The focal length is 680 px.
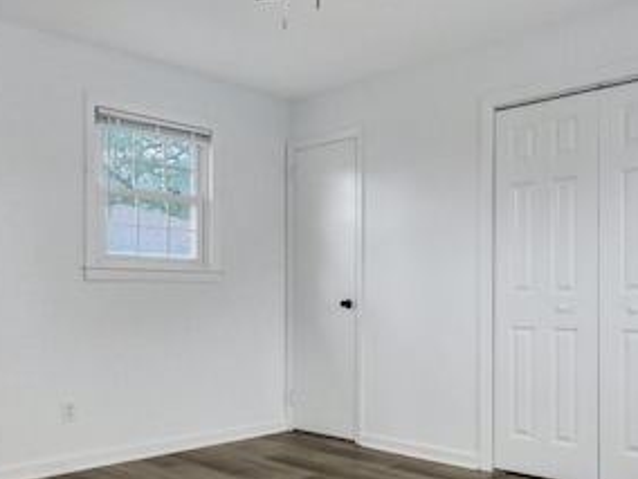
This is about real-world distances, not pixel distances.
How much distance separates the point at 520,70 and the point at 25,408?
3402 millimetres

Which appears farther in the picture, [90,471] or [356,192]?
[356,192]

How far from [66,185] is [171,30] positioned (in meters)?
1.09

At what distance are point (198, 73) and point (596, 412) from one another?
332cm

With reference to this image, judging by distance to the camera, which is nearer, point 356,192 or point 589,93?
point 589,93

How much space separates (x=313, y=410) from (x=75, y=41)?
9.62 ft

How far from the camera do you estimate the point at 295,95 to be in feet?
17.1

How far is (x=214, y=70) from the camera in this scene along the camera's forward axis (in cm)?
471

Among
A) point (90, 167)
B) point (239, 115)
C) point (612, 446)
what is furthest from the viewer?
point (239, 115)

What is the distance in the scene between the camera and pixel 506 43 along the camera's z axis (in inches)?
158

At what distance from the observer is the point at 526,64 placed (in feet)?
12.8

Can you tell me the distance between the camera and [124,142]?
445 centimetres

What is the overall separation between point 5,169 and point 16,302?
735 millimetres

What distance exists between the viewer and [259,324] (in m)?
5.04

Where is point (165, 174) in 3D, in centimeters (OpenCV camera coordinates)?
(-103, -42, 463)

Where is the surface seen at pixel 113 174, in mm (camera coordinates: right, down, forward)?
(-1290, -399, 4367)

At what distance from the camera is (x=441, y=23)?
3822mm

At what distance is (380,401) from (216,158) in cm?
204

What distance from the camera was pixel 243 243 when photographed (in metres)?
4.99

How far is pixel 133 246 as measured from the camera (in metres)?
4.42

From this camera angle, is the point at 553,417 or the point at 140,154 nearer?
the point at 553,417

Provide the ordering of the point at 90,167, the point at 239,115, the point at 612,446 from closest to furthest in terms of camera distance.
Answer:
the point at 612,446 < the point at 90,167 < the point at 239,115

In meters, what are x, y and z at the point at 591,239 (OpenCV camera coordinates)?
(1.46, 0.01, 3.58)
